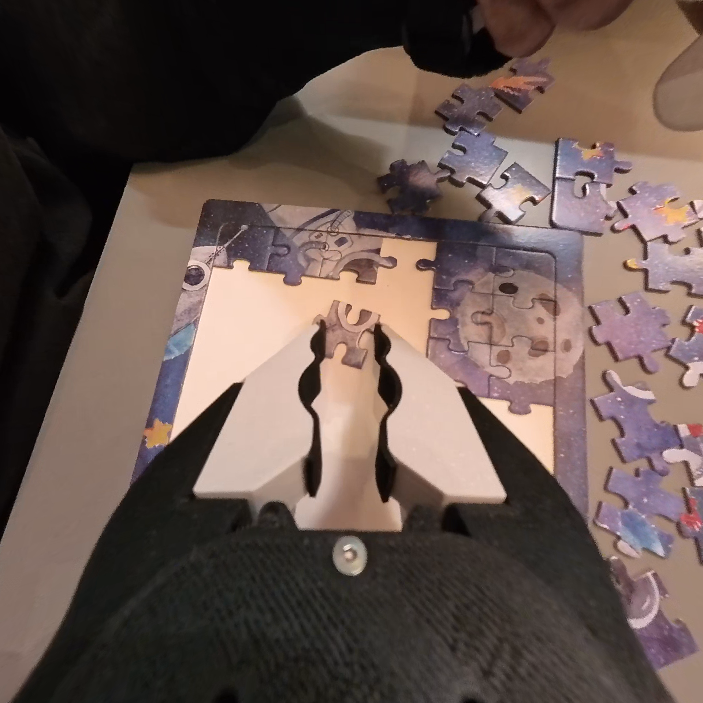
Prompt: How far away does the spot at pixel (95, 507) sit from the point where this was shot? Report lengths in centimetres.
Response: 14.6

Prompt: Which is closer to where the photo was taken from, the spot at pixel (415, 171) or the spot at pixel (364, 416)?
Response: spot at pixel (364, 416)

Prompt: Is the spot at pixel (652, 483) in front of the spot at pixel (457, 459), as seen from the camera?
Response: No.

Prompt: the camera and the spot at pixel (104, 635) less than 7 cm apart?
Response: Yes.

